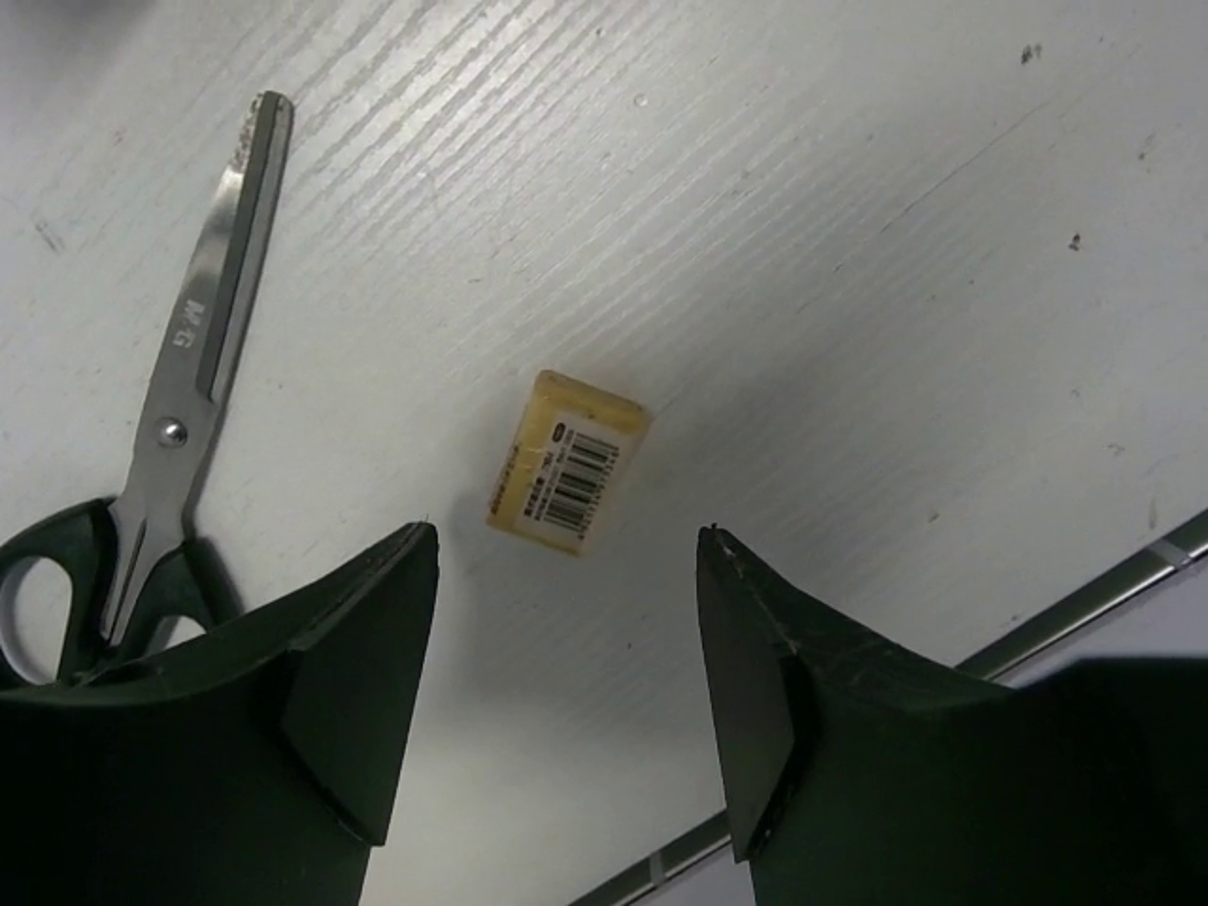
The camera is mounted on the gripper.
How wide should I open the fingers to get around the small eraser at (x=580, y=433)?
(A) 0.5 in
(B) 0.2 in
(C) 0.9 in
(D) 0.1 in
C
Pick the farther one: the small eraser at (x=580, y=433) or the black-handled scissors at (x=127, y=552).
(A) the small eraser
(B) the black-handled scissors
B
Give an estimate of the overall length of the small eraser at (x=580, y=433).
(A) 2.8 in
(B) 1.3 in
B
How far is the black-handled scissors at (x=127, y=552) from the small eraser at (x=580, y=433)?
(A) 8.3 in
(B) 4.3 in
B
